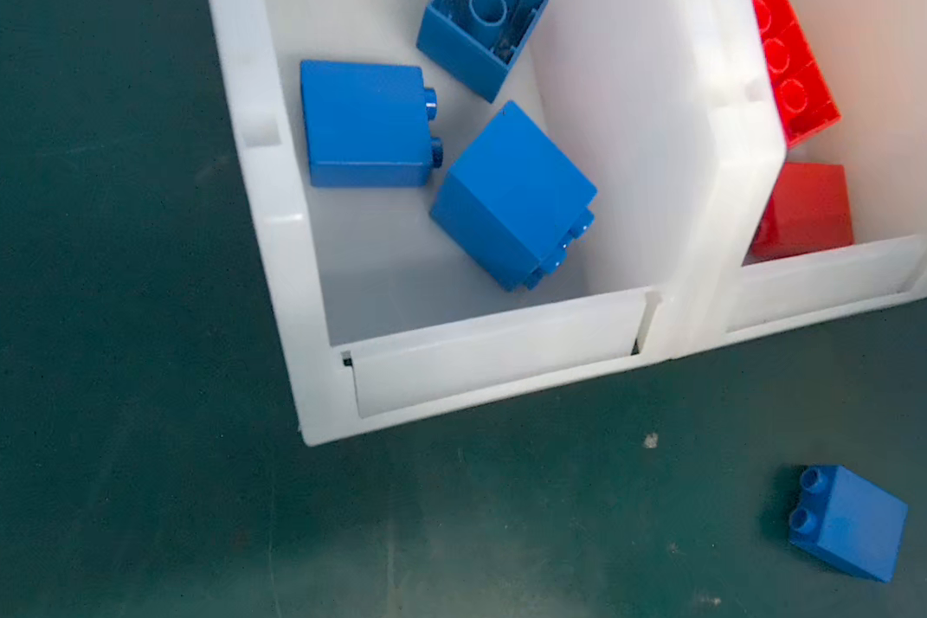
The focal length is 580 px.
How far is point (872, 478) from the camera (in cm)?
25.3
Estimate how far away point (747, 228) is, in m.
0.167
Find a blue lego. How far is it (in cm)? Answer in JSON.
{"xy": [485, 10], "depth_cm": 20.1}
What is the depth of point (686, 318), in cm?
18.5
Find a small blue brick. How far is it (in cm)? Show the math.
Position in the image: (848, 515)
Edge pixels: (835, 567), (861, 478)
Size in the image = √((861 − 835)² + (567 − 478)²) = 93 px
Physical size ≈ 3.5 cm
Depth = focal length × physical size / size in the image = 580 × 3.5 / 93 = 21.8 cm
